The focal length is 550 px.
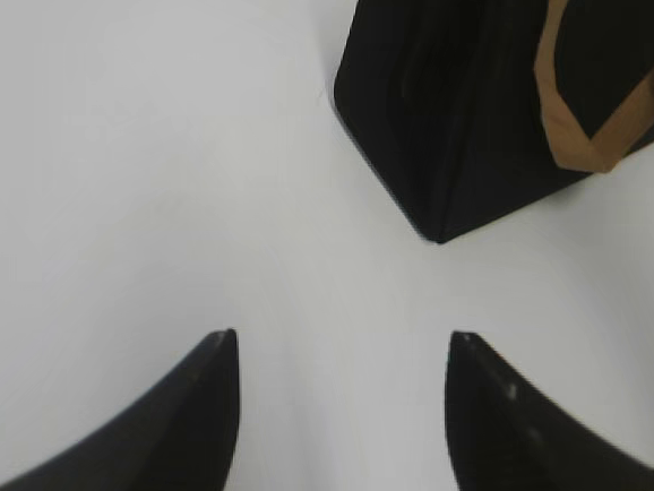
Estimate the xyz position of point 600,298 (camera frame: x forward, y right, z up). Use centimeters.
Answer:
(38.0, 18.5, -3.5)

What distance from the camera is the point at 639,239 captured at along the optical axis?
399mm

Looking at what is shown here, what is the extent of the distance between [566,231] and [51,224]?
1.184ft

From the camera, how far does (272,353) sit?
355 mm

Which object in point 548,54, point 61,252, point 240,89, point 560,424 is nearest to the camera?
point 560,424

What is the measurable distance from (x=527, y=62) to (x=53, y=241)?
0.318 meters

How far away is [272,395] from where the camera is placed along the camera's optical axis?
1.130 feet

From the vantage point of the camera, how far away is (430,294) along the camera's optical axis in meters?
0.376

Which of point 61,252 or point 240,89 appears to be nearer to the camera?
point 61,252

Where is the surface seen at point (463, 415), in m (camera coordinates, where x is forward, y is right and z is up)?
(0.107, 0.026, -0.032)

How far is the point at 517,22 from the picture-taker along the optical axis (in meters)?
0.259

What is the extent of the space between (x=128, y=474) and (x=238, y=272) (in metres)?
0.310

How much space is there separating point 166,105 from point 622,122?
12.82 inches

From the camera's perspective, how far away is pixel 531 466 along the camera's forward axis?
2.98 inches

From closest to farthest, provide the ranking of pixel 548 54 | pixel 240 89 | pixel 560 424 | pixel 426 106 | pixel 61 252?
pixel 560 424, pixel 548 54, pixel 426 106, pixel 61 252, pixel 240 89

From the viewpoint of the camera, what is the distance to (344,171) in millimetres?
413

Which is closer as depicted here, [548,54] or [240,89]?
[548,54]

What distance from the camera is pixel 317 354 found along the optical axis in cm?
35.6

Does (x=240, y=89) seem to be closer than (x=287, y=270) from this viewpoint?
No

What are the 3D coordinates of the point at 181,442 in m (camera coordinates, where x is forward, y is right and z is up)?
(0.081, -0.021, -0.028)

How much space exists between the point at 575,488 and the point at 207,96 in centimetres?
41.7

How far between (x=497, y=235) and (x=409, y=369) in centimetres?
11.8

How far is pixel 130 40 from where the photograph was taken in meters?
0.460
